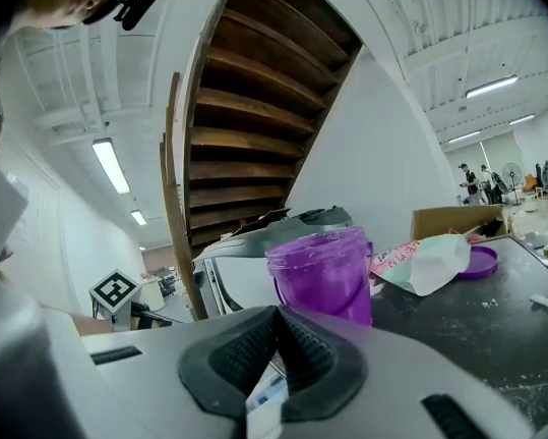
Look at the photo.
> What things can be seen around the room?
Bucket, lid, cardboard box, plastic bag, wooden stairs, fan, ceiling lights, black-and-white marker
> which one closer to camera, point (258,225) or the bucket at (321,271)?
The bucket at (321,271)
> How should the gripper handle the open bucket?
Grip it gently by the rim or handle and keep it upright so anything inside doesn't spill.
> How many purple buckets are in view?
There is one purple bucket.
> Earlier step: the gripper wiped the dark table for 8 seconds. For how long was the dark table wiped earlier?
The dark table was wiped for 8 seconds.
